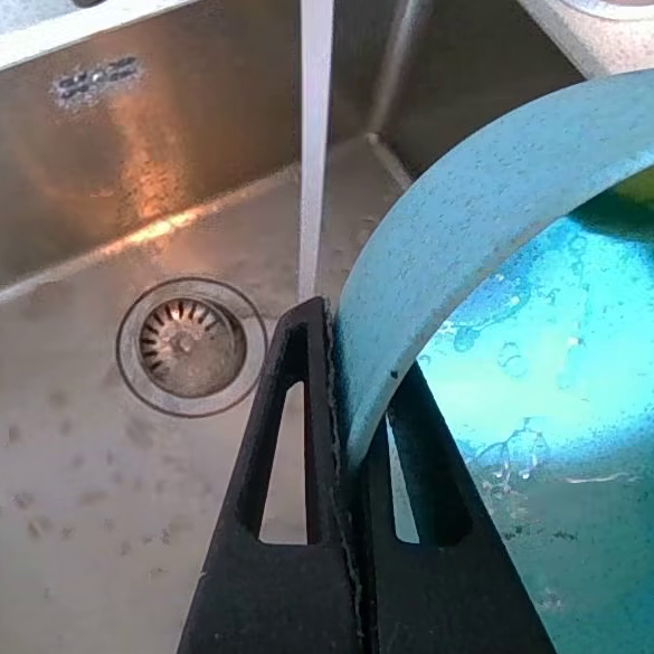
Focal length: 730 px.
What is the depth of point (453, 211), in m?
0.107
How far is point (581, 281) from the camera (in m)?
0.158
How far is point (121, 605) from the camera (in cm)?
50.6
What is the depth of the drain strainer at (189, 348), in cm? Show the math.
Real size ≈ 11.4 cm
Edge pixels: (178, 415), (201, 278)
Size in the image = √((201 - 178)² + (415 - 278)²) = 139 px
Distance from the camera = focal length · real size / size in the image = 730 · 11.4 / 139 = 59.9 cm
